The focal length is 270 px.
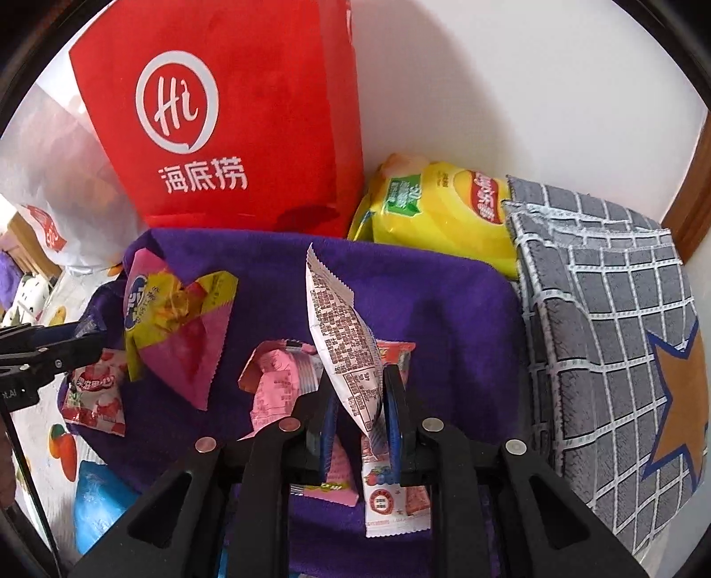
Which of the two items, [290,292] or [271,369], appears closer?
[271,369]

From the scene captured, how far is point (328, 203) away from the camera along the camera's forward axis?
0.589 ft

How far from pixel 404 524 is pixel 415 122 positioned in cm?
30.7

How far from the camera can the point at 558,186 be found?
237 millimetres

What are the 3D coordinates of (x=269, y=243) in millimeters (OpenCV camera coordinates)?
(-70, -46, 201)

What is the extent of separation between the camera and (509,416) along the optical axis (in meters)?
0.119

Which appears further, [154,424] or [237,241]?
[237,241]

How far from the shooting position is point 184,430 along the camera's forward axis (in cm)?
14.8

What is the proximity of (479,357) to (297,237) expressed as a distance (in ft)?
0.493

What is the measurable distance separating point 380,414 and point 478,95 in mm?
271

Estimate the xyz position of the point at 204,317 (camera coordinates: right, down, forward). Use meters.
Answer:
(-0.114, 0.011, 0.177)

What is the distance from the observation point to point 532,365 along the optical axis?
163mm

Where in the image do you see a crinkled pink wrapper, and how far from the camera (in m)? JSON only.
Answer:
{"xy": [276, 378], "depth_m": 0.123}

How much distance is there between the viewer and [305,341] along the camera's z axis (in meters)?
0.185

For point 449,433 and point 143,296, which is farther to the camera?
point 143,296

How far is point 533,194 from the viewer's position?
0.619 feet

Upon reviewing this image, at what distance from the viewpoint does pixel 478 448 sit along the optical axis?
7.1 centimetres

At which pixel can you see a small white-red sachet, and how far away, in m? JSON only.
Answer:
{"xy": [391, 502], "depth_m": 0.103}

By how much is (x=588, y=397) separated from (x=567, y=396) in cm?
1.7
